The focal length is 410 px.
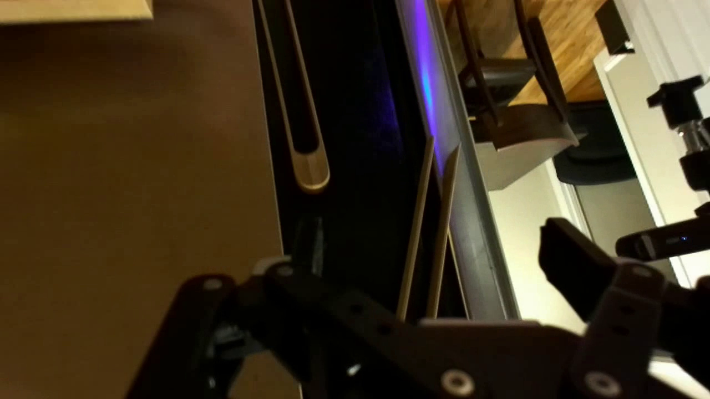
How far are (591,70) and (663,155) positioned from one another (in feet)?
2.455

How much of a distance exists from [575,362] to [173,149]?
286mm

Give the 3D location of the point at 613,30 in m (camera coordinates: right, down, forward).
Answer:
(1.297, -0.866, 2.065)

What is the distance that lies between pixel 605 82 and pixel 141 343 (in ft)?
10.558

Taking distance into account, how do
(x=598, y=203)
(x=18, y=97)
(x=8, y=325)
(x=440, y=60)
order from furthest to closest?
1. (x=598, y=203)
2. (x=440, y=60)
3. (x=18, y=97)
4. (x=8, y=325)

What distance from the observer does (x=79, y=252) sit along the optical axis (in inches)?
10.37

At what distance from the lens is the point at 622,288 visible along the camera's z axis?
0.336 feet

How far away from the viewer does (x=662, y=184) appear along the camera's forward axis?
254.6 cm

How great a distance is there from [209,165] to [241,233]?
0.183 ft

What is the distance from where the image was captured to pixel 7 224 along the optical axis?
263mm

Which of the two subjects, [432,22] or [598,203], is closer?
[432,22]

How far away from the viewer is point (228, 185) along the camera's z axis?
0.288 metres

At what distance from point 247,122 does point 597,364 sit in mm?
278

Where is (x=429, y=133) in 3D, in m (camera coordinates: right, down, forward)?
(0.060, -0.056, 0.343)

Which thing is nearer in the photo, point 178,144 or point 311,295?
point 311,295

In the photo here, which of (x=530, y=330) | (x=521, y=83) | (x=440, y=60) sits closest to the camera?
(x=530, y=330)

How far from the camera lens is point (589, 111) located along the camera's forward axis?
10.951 ft

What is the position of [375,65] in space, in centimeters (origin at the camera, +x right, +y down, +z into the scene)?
(1.5, -11.8, 35.3)

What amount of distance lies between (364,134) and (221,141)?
0.111m

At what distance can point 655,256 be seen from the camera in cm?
36.9

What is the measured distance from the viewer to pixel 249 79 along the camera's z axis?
31.5 centimetres

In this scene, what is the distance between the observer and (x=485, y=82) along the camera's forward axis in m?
1.819

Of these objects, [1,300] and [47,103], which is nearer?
[1,300]
